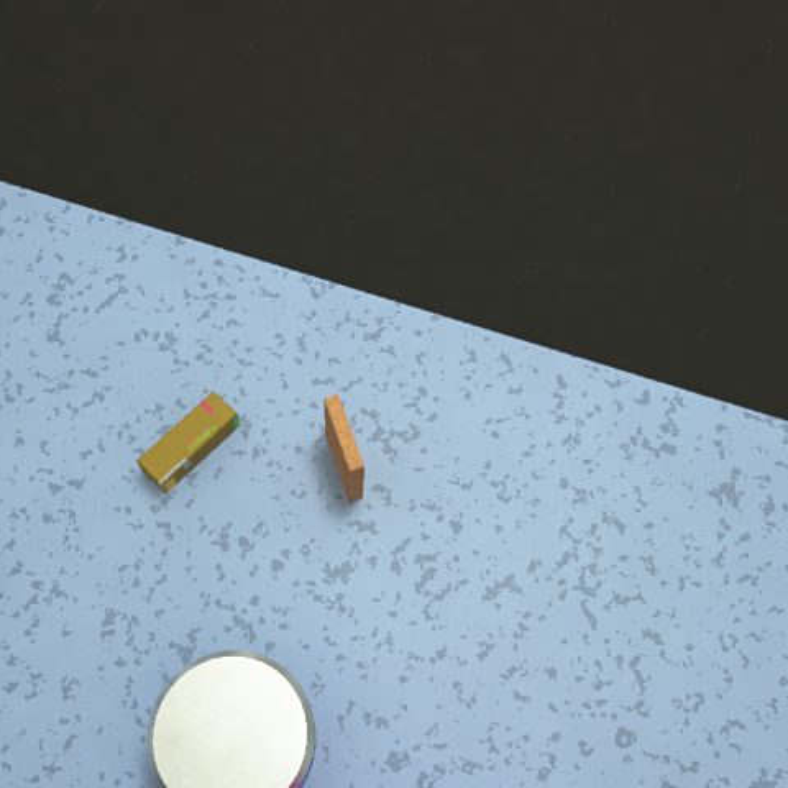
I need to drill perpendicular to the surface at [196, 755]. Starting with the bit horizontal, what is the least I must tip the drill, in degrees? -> 90
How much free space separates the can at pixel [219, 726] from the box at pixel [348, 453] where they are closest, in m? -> 0.102
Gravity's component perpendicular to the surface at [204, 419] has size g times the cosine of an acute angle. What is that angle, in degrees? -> 0
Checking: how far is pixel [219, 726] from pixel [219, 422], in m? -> 0.171
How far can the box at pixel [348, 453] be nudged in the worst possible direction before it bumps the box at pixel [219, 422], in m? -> 0.051
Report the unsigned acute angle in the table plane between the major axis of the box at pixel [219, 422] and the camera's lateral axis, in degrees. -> 47
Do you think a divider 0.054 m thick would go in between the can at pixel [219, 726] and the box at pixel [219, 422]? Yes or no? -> Yes
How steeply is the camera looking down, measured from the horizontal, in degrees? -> 67
